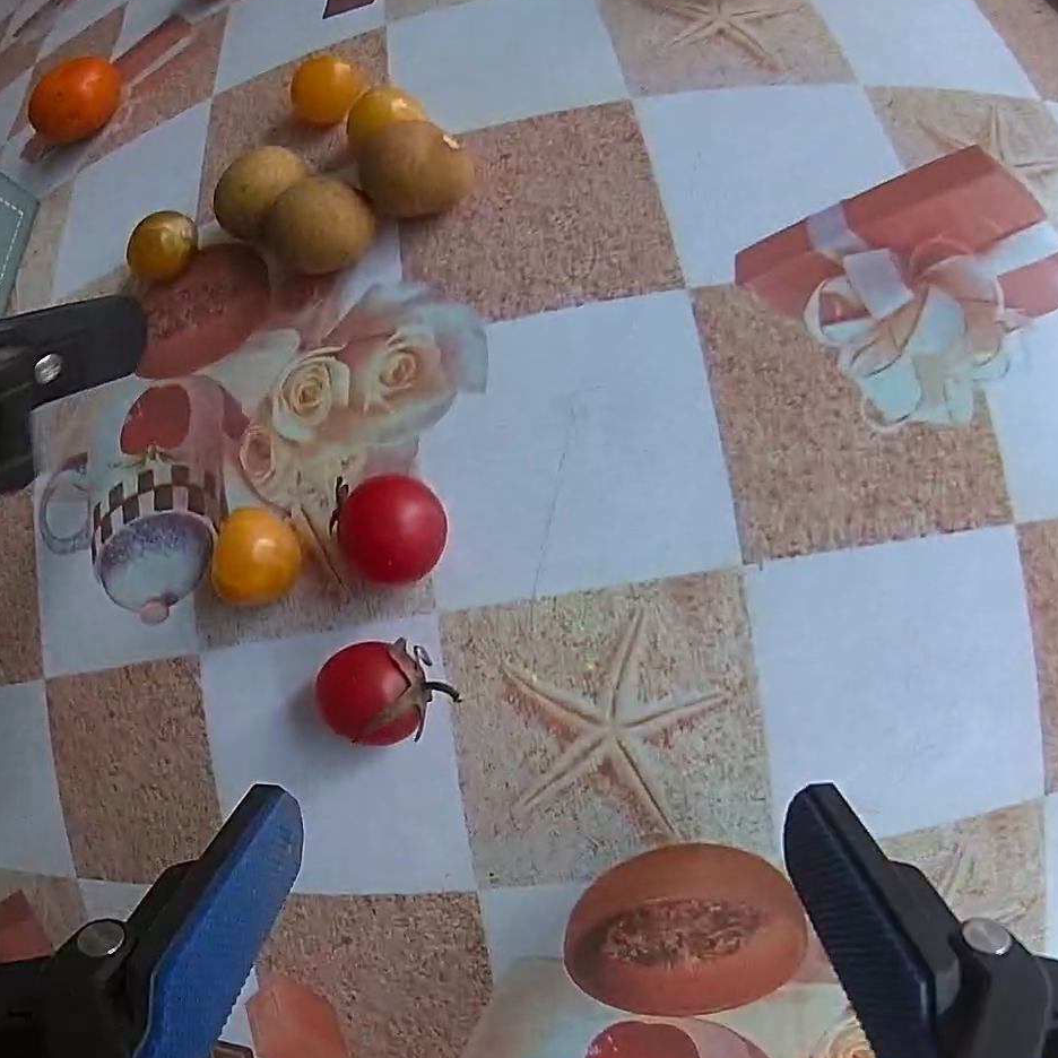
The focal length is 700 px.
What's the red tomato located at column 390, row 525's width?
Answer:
2.4 cm.
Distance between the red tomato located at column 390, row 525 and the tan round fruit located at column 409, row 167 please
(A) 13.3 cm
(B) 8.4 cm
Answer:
B
